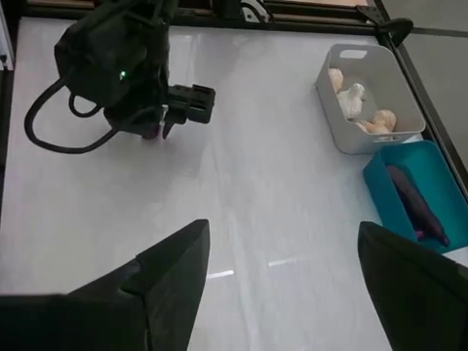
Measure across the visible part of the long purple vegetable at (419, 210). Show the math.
Real size ≈ 13.1 cm
Edge pixels: (398, 167), (433, 238)
Size in the image = √((433 - 398)² + (238 - 167)²) = 79 px
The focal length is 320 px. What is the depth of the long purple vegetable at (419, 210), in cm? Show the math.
Distance from the camera = focal length × real size / size in the image = 320 × 13.1 / 79 = 53.1 cm
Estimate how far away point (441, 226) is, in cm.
52.3
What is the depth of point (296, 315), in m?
0.43
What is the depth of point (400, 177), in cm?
53.5
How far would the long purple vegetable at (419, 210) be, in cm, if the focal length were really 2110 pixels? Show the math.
Distance from the camera = focal length × real size / size in the image = 2110 × 13.1 / 79 = 349.9 cm
